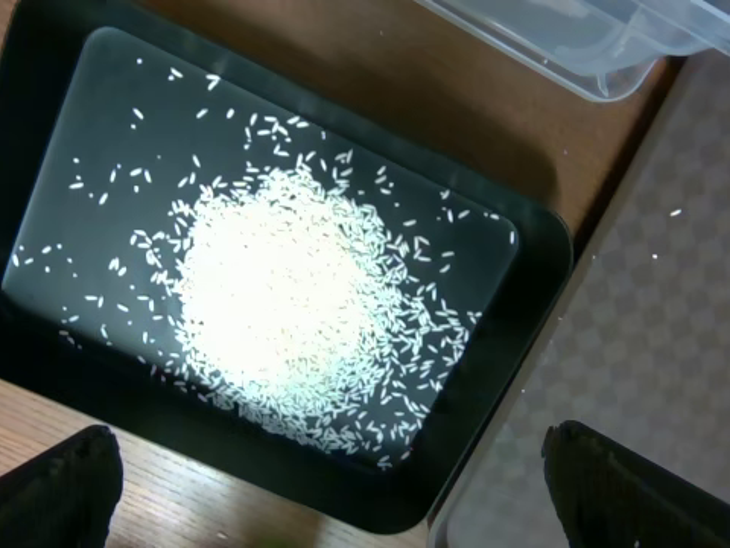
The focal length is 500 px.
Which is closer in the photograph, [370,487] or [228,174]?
[228,174]

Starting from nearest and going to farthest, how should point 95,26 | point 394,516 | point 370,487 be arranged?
1. point 95,26
2. point 394,516
3. point 370,487

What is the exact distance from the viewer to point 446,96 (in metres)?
0.255

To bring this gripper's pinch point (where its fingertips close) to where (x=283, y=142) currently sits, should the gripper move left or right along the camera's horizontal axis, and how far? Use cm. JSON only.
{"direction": "left", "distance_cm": 3.4}

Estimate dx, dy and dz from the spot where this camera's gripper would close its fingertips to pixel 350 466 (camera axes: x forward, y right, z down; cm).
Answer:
(19.6, -0.1, 7.9)

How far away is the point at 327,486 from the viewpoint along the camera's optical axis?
0.272m

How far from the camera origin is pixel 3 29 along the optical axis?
233 mm

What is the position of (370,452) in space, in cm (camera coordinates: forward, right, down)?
(29.1, 0.3, 10.5)

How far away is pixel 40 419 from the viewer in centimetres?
27.6

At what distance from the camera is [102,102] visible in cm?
24.0

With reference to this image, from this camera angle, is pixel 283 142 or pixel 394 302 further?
pixel 394 302

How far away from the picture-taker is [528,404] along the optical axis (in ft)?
0.951

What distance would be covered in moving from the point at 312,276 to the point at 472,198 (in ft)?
0.305

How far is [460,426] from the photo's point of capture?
0.272 m

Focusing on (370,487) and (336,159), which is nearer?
(336,159)

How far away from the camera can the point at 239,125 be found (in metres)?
0.247

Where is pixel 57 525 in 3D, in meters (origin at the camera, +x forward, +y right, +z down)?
(0.073, -0.048, 0.039)

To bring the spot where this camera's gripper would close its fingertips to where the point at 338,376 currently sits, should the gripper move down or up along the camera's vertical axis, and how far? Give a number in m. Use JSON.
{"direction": "down", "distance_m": 0.024}

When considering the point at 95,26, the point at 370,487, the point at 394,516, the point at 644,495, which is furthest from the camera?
the point at 370,487

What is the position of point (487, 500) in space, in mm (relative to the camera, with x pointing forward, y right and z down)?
(301, 73, 136)

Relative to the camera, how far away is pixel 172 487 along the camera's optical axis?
290mm

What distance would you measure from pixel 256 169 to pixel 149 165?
5.5cm

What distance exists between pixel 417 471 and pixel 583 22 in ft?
0.818

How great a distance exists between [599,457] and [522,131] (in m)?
0.212

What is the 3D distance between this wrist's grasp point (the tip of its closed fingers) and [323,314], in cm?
17.4

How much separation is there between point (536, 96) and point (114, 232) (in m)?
0.230

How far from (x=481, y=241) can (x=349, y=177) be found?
0.078 meters
